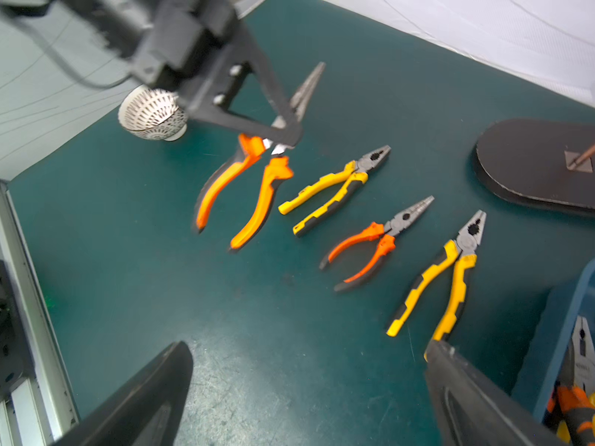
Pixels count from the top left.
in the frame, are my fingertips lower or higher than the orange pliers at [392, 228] The fingertips are lower in the frame.
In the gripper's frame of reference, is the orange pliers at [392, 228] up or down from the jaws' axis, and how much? The gripper should go 6.3 cm down.
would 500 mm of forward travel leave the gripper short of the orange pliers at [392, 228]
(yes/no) no
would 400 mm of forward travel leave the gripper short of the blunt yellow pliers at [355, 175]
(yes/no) no
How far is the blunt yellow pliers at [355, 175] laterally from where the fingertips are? Approximately 6.9 cm right.
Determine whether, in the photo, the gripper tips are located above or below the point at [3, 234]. In the photo, the gripper tips are below the point at [3, 234].
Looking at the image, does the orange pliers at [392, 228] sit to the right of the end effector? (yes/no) yes
